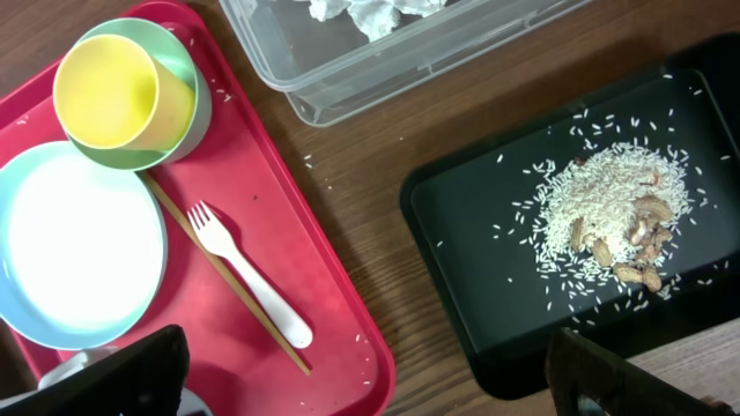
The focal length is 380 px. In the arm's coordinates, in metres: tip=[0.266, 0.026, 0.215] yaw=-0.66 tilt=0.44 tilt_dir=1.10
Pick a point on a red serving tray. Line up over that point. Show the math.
Red serving tray: at (248, 380)
Spot straight below the gripper: (390, 248)
Error right in the image ≈ -0.123 m
Error up in the image ≈ -0.120 m
Image right, in the arm's axes = (cos(yaw), sin(yaw)) = (cos(-0.66), sin(-0.66)) = (0.790, -0.613)
Image up, in the arm's axes = (-sin(yaw), cos(yaw)) = (0.613, 0.790)
Move = error right * image right + error up * image up = -0.123 * (0.790, -0.613) + (-0.120) * (0.613, 0.790) = (-0.171, -0.019) m
Goal = tip + move = (0.266, 0.026) + (-0.171, -0.019) = (0.095, 0.007) m
Length of the move = sqrt((-0.171)^2 + (-0.019)^2) = 0.172 m
Lined up before the move (within 0.02 m)? 0.172 >= 0.02, so no
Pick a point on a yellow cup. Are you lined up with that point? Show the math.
Yellow cup: at (124, 103)
Spot straight below the gripper: (390, 248)
Error right in the image ≈ -0.190 m
Error up in the image ≈ 0.108 m
Image right, in the arm's axes = (cos(yaw), sin(yaw)) = (cos(-0.66), sin(-0.66)) = (0.790, -0.613)
Image up, in the arm's axes = (-sin(yaw), cos(yaw)) = (0.613, 0.790)
Move = error right * image right + error up * image up = -0.190 * (0.790, -0.613) + 0.108 * (0.613, 0.790) = (-0.084, 0.202) m
Goal = tip + move = (0.266, 0.026) + (-0.084, 0.202) = (0.182, 0.228) m
Length of the move = sqrt((-0.084)^2 + 0.202^2) = 0.219 m
Lined up (within 0.02 m)? 0.219 >= 0.02, so no
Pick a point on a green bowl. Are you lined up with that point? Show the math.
Green bowl: at (142, 30)
Spot straight below the gripper: (390, 248)
Error right in the image ≈ -0.191 m
Error up in the image ≈ 0.169 m
Image right, in the arm's axes = (cos(yaw), sin(yaw)) = (cos(-0.66), sin(-0.66)) = (0.790, -0.613)
Image up, in the arm's axes = (-sin(yaw), cos(yaw)) = (0.613, 0.790)
Move = error right * image right + error up * image up = -0.191 * (0.790, -0.613) + 0.169 * (0.613, 0.790) = (-0.047, 0.251) m
Goal = tip + move = (0.266, 0.026) + (-0.047, 0.251) = (0.219, 0.277) m
Length of the move = sqrt((-0.047)^2 + 0.251^2) = 0.255 m
Lined up (within 0.02 m)? 0.255 >= 0.02, so no
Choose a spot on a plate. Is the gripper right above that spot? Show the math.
Plate: at (83, 235)
Spot straight below the gripper: (390, 248)
Error right in the image ≈ -0.282 m
Error up in the image ≈ 0.006 m
Image right, in the arm's axes = (cos(yaw), sin(yaw)) = (cos(-0.66), sin(-0.66)) = (0.790, -0.613)
Image up, in the arm's axes = (-sin(yaw), cos(yaw)) = (0.613, 0.790)
Move = error right * image right + error up * image up = -0.282 * (0.790, -0.613) + 0.006 * (0.613, 0.790) = (-0.219, 0.178) m
Goal = tip + move = (0.266, 0.026) + (-0.219, 0.178) = (0.047, 0.204) m
Length of the move = sqrt((-0.219)^2 + 0.178^2) = 0.282 m
Lined up (within 0.02 m)? 0.282 >= 0.02, so no
